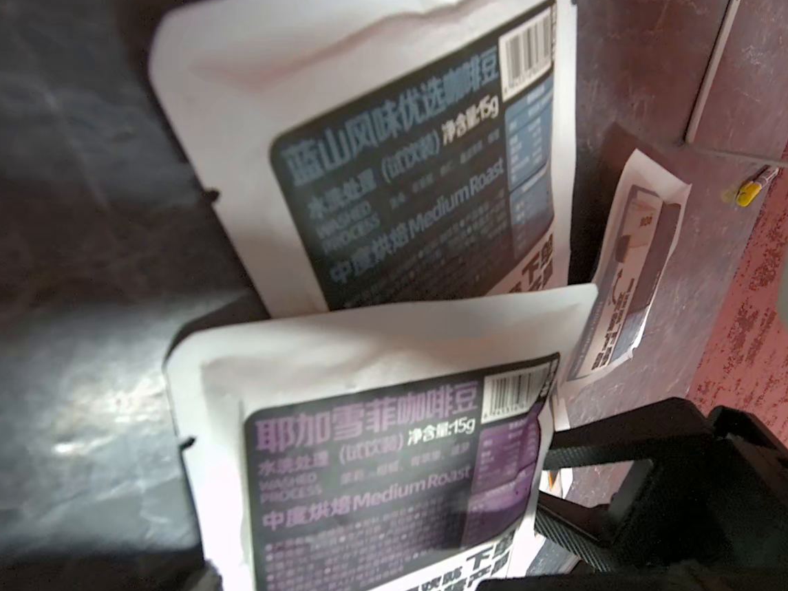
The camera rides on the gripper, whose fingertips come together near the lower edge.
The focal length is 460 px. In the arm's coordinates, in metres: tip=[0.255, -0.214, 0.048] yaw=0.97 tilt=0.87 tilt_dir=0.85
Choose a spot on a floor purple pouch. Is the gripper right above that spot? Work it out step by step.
Floor purple pouch: at (395, 489)
Spot straight below the gripper: (373, 527)
Gap right in the picture ≈ 0.007 m
Gap up in the picture ≈ 0.007 m
Picture right, in the arm's axes = (cos(yaw), sin(yaw)) = (cos(0.97), sin(0.97)) = (0.565, 0.825)
Picture up, in the arm's axes = (-sin(yaw), cos(yaw)) = (-0.825, 0.565)
Move = gap right * picture right + gap up * picture up = 0.007 * (0.565, 0.825) + 0.007 * (-0.825, 0.565) = (-0.002, 0.010) m
Target = tip + move = (0.255, -0.214) + (-0.002, 0.010) = (0.253, -0.204) m
Length of the move = sqrt((-0.002)^2 + 0.010^2) = 0.010 m
Lined up (within 0.02 m)? 0.010 < 0.02, so yes
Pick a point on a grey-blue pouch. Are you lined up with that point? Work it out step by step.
Grey-blue pouch: at (395, 168)
Spot straight below the gripper: (373, 527)
Gap right in the picture ≈ 0.020 m
Gap up in the picture ≈ 0.071 m
Picture right, in the arm's axes = (cos(yaw), sin(yaw)) = (cos(0.97), sin(0.97)) = (0.565, 0.825)
Picture up, in the arm's axes = (-sin(yaw), cos(yaw)) = (-0.825, 0.565)
Move = gap right * picture right + gap up * picture up = 0.020 * (0.565, 0.825) + 0.071 * (-0.825, 0.565) = (-0.047, 0.057) m
Target = tip + move = (0.255, -0.214) + (-0.047, 0.057) = (0.208, -0.157) m
Length of the move = sqrt((-0.047)^2 + 0.057^2) = 0.074 m
Lined up (within 0.02 m)? 0.074 >= 0.02, so no
